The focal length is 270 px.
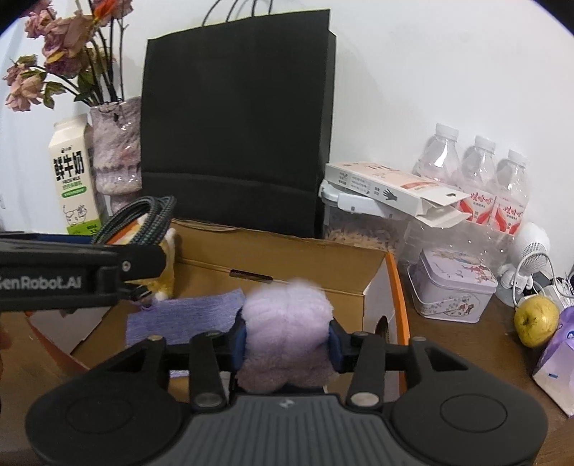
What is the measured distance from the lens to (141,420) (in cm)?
4.4

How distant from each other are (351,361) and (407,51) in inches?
15.18

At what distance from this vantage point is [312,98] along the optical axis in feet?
0.73

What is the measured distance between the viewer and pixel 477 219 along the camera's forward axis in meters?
0.30

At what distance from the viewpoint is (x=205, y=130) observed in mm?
277

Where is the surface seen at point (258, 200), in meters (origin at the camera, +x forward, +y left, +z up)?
(0.302, 0.034, 0.067)

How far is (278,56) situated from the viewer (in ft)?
0.69

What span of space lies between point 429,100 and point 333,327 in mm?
348

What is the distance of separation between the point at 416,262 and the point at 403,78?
26.0cm

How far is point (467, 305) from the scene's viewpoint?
0.28 metres

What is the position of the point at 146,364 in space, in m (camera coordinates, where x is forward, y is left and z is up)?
(0.067, 0.042, -0.031)

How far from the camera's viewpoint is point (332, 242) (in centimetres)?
29.7

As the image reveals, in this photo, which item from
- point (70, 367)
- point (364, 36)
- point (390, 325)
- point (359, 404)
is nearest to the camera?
point (359, 404)

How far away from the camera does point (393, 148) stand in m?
0.34

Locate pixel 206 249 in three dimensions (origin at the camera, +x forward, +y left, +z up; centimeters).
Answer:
(34.2, 10.8, 1.3)

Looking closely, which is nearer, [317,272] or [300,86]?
[300,86]

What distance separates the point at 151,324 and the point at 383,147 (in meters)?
0.37

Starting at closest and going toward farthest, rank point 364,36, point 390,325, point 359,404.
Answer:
1. point 359,404
2. point 390,325
3. point 364,36

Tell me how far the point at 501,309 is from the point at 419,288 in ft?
0.55

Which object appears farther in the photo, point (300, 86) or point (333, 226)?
point (333, 226)

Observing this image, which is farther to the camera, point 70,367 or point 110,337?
point 110,337

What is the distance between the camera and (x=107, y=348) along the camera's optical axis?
0.728 feet

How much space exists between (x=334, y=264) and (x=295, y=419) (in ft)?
0.88
